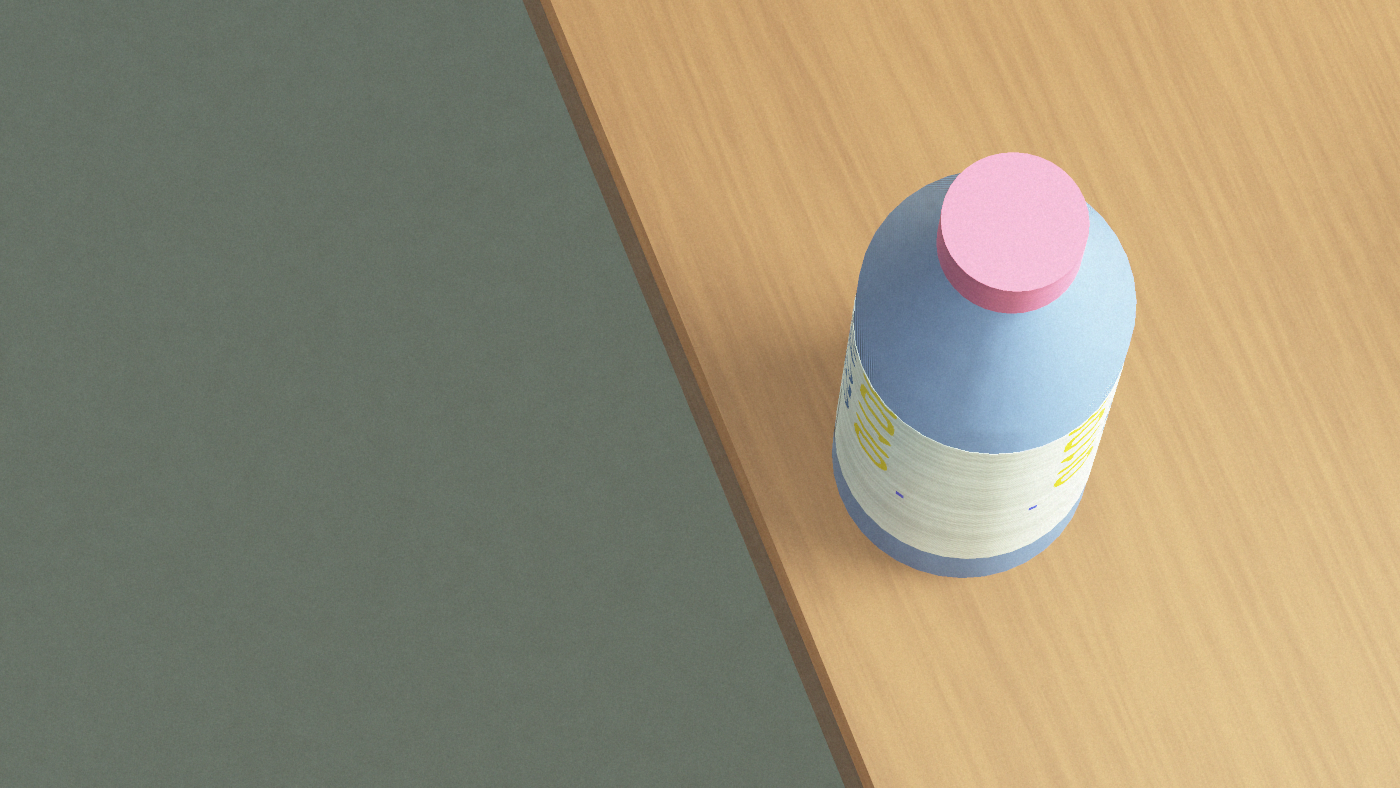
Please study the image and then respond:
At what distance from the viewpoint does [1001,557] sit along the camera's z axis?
1.188m

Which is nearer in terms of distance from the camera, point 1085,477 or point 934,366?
point 934,366

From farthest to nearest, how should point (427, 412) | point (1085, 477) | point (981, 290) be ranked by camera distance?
point (427, 412), point (1085, 477), point (981, 290)

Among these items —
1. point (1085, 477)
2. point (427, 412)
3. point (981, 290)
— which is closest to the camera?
point (981, 290)

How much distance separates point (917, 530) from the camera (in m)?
1.173

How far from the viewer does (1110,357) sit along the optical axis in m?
1.102

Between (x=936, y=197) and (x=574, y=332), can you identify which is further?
(x=574, y=332)

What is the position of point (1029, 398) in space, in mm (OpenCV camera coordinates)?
(68, 1, 1095)

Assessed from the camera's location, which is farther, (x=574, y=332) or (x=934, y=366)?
(x=574, y=332)

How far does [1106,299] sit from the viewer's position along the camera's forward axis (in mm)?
1096

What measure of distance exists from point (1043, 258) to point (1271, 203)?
17.9 cm

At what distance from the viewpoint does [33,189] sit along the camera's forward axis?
2056mm

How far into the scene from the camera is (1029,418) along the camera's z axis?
1099mm

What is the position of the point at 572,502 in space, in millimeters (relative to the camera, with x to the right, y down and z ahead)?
(-49, 41, 2020)

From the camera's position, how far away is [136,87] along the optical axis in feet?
6.794

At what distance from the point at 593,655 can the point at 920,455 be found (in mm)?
882

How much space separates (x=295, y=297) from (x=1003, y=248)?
3.292ft

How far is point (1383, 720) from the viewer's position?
3.905 ft

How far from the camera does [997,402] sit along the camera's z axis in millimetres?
1095

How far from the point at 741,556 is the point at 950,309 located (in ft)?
3.072

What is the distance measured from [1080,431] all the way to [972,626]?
0.289 ft

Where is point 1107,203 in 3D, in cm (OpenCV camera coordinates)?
(9.5, -4.4, 122.9)

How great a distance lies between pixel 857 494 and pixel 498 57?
0.916 meters
